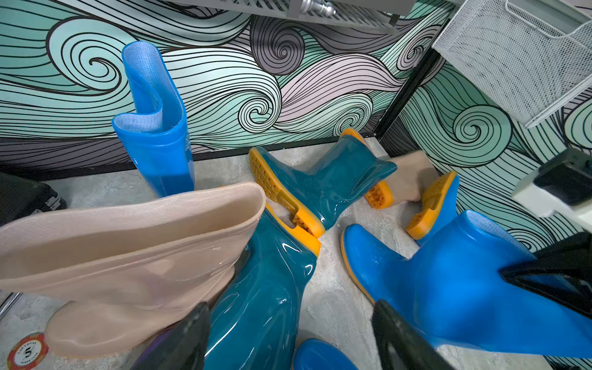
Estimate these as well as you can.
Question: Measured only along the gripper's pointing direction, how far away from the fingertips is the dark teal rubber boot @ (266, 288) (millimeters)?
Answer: Approximately 163 mm.

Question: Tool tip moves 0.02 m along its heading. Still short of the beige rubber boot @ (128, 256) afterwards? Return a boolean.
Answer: true

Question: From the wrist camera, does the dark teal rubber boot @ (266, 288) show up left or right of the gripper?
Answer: Left, that's it.

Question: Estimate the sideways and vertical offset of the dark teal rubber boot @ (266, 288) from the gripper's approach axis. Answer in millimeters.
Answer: Move the gripper 41 mm left and 190 mm down.

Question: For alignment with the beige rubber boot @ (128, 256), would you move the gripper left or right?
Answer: I'd say left.

